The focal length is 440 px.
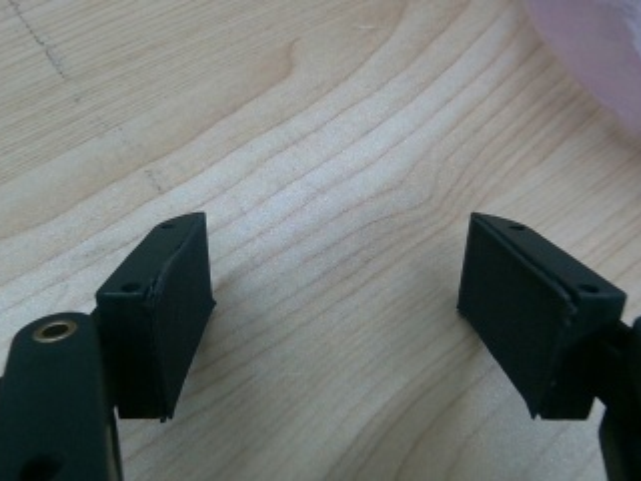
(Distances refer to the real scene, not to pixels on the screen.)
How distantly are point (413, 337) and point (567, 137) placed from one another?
8.2cm

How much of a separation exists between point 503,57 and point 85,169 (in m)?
0.140

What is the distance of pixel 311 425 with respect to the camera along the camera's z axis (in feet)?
0.307

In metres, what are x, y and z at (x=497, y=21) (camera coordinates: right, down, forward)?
(0.064, -0.079, 0.159)

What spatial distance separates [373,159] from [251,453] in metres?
0.083

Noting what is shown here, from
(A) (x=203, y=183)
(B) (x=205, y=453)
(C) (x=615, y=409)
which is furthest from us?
(A) (x=203, y=183)

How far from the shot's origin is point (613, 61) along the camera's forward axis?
0.139 meters

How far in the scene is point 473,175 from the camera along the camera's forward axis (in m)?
0.126

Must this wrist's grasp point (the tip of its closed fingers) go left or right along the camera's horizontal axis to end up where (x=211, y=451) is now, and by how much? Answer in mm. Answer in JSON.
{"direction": "left", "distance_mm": 28}

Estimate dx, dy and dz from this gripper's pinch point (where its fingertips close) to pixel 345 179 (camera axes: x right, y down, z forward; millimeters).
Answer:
(2, -19, 12)

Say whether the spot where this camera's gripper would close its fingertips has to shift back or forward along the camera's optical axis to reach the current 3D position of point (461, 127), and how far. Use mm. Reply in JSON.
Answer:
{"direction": "forward", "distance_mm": 23}

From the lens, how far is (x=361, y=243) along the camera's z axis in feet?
0.376

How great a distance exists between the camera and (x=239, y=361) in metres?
0.099

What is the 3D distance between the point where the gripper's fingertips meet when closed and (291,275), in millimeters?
14

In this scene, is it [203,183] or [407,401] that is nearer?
[407,401]

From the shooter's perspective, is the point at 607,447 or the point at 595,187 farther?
the point at 595,187

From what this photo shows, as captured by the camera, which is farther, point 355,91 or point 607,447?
point 355,91

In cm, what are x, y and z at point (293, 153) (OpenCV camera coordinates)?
(-0.8, -2.6, 12.8)

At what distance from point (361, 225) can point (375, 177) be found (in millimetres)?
16

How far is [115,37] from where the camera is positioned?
0.489 feet

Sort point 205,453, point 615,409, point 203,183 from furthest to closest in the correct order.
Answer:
point 203,183
point 205,453
point 615,409

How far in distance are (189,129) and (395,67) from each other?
7.1 centimetres

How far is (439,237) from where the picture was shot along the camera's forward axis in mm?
116

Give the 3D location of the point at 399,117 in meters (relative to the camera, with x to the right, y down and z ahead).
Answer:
(0.024, -0.038, 0.136)

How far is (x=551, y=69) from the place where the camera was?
14.8 cm

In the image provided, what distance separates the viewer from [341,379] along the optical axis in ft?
0.323

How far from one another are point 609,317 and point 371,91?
0.099m
